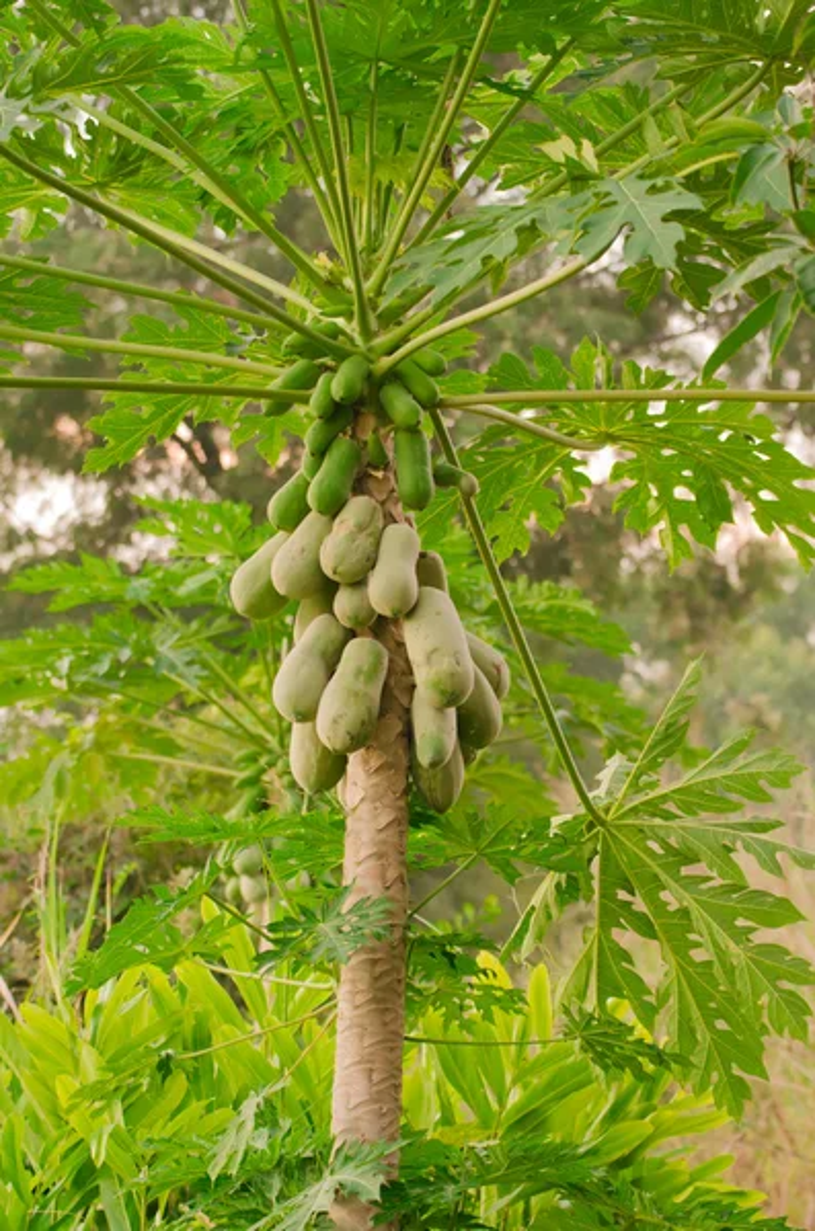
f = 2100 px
> Measure how much further back the spot at (612, 854) is relative to the unripe papaya located at (438, 649). Report lengths in m. Roughly is fine.
About 0.5 metres
> What distance is the papaya fruit located at (354, 696) from the camera at in m? Roughly is fine.
About 3.5 metres
> Find the real distance, not the image one, between the leaf stem located at (516, 626) and the papaya fruit located at (354, 696). Report lengths in m. Roughly is fine.
About 0.4 metres
> the camera and the cluster of papaya fruit located at (368, 593) less than 9 metres apart? (yes/no)
Yes
